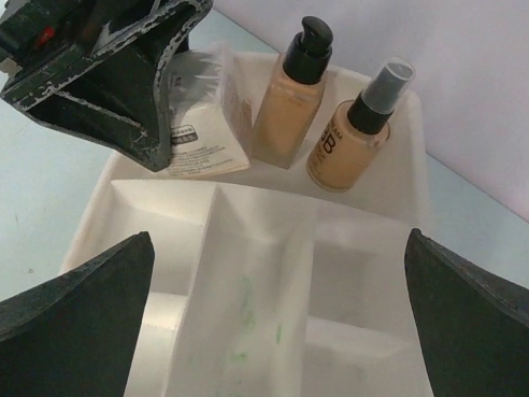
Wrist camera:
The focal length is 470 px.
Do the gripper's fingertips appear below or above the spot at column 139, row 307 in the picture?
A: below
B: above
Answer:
B
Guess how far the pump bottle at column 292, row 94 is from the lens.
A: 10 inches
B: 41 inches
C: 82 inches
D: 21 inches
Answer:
A
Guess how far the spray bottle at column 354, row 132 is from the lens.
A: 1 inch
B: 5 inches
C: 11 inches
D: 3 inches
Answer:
C
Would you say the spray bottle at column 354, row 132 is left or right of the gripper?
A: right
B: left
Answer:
A
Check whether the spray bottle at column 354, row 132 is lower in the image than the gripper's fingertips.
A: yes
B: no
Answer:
B
